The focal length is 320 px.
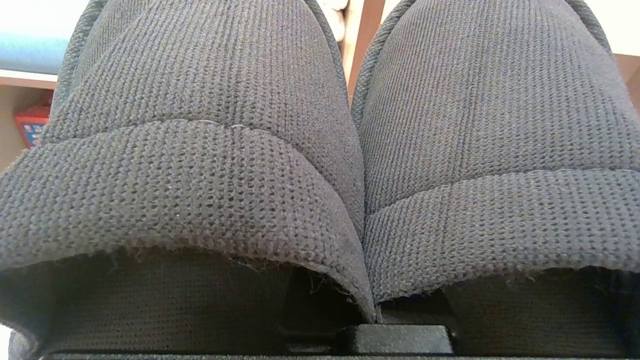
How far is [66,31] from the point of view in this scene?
1.964ft

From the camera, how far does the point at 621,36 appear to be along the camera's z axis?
624 millimetres

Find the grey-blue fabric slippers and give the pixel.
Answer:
(210, 165)
